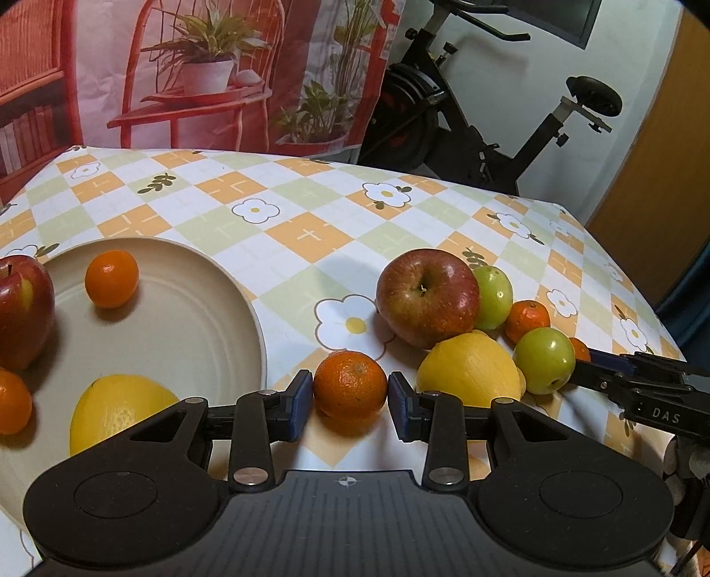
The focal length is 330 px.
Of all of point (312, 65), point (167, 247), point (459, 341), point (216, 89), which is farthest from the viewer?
point (312, 65)

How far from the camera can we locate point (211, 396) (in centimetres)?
15.9

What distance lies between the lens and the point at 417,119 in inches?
45.17

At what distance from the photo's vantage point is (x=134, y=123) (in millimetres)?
541

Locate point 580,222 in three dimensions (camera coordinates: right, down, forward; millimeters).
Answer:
(1022, -344, 1171)

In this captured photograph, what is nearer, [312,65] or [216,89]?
[216,89]

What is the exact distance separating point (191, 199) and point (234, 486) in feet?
0.963

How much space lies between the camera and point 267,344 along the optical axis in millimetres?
197

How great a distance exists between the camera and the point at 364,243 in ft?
0.955

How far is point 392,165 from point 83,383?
4.550 ft

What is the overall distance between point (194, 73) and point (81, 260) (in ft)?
2.124

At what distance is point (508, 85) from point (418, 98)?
1.421 ft

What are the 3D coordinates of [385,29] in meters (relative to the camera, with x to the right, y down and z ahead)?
(0.132, -0.952, 0.877)

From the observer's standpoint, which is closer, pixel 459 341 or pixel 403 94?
pixel 459 341

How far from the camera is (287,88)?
31.89 inches

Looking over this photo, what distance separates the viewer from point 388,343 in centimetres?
21.9

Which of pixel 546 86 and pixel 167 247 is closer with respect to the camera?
pixel 167 247

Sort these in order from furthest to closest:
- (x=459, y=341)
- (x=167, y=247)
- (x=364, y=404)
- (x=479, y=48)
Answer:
(x=479, y=48)
(x=167, y=247)
(x=459, y=341)
(x=364, y=404)

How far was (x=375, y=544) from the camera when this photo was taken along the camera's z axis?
0.142 ft

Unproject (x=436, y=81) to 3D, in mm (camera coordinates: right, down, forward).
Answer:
(337, -836, 1040)

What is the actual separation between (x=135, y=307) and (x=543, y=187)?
1518mm

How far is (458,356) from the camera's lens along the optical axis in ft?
0.524

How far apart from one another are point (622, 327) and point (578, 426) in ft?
0.667
